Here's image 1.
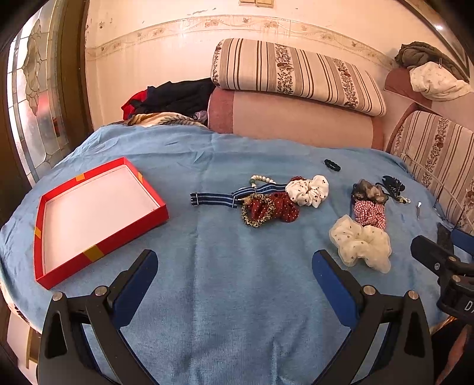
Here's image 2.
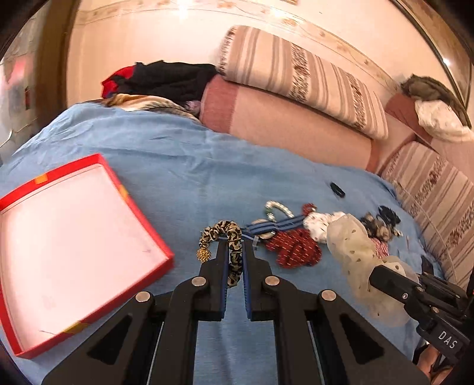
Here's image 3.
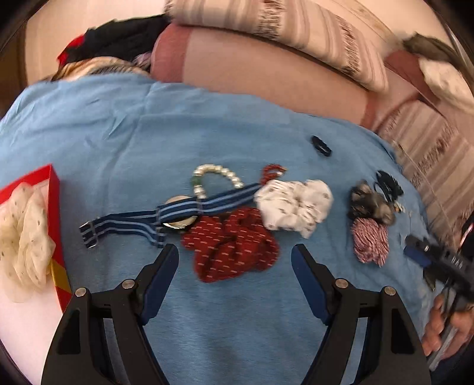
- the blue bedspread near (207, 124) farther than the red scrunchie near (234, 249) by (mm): 135
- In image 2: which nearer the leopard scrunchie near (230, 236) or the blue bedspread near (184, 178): leopard scrunchie
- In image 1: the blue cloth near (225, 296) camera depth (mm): 192
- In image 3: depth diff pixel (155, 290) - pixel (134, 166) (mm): -125
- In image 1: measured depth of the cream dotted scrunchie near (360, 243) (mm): 210
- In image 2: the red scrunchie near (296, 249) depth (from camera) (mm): 239
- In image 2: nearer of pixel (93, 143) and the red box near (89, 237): red box near (89, 237)
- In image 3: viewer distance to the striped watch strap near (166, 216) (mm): 167
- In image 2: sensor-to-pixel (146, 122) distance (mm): 438
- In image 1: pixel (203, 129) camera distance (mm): 643
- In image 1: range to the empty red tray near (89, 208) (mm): 278
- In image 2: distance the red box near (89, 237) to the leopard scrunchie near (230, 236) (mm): 193
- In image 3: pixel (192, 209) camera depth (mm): 172
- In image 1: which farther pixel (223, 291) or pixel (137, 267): pixel (223, 291)
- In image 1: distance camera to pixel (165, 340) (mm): 140
